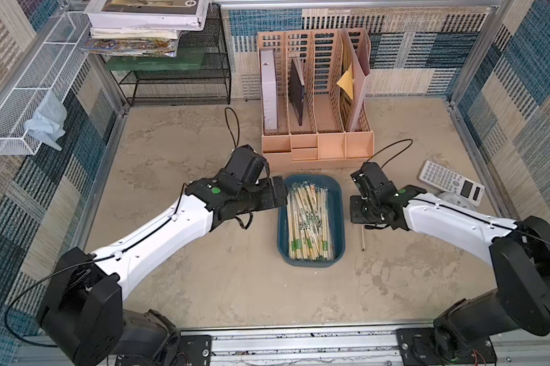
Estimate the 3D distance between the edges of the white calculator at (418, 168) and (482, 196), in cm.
18.3
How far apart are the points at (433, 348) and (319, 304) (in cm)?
25.2
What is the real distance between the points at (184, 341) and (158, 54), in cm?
65.6
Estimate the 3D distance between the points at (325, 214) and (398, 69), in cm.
58.1
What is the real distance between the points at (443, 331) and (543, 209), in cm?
45.2
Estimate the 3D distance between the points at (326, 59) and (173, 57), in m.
0.52
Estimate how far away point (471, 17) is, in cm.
104.2
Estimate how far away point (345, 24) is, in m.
1.05
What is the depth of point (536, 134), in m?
0.90
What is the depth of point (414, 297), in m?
0.82
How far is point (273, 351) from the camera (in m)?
0.77
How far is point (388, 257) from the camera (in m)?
0.89
